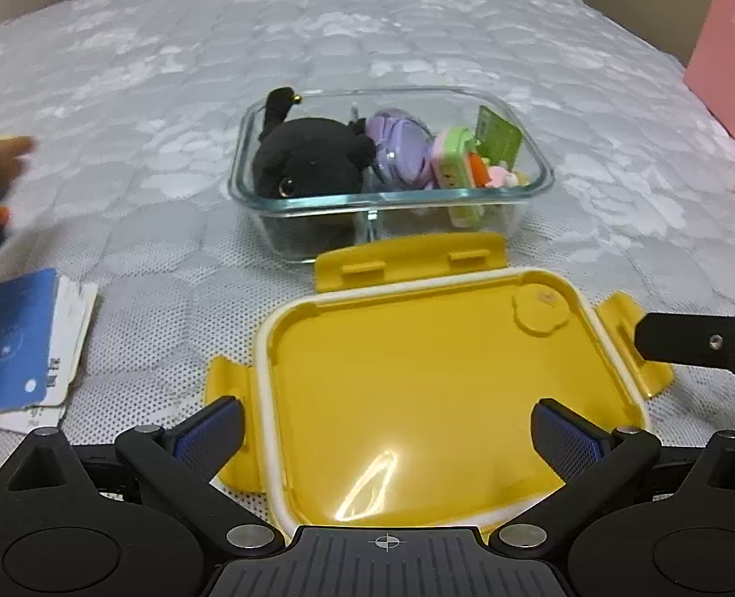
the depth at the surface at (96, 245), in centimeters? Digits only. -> 28.1
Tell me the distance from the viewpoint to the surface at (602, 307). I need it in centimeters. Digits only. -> 24.8
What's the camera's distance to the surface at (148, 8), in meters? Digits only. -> 0.713
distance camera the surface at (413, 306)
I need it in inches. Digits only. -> 9.9
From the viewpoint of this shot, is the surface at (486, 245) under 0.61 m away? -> Yes.
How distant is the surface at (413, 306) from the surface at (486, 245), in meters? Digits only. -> 0.060
